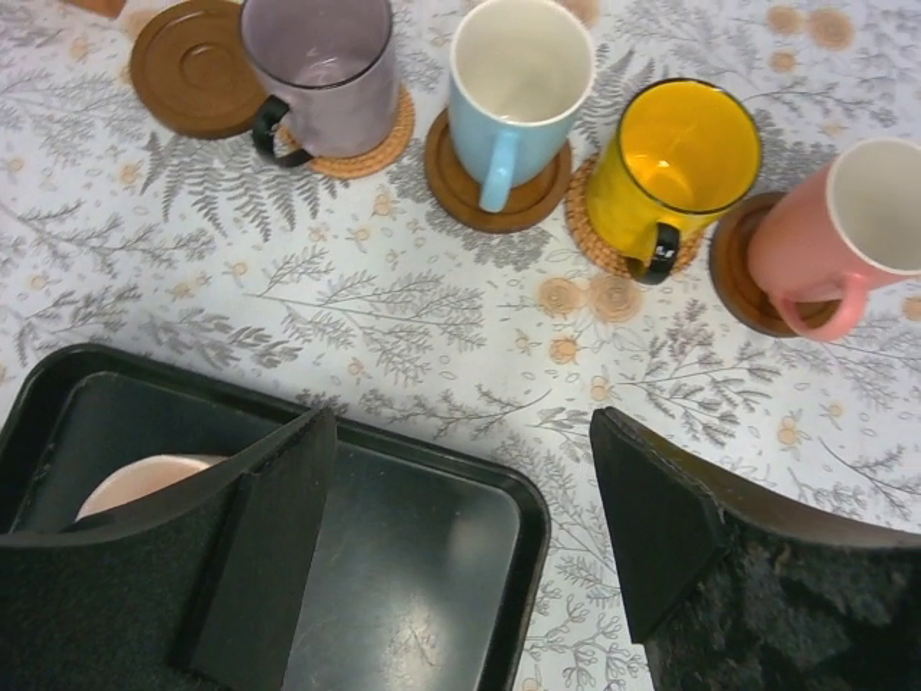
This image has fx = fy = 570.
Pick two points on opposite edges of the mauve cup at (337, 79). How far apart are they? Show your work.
Real size ≈ 8.4 cm
Edge pixels: (258, 79), (396, 79)
Size in the image = 396 - 258 = 138 px
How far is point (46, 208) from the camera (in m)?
0.390
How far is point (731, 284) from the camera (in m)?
0.403
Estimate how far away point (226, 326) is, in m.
0.384
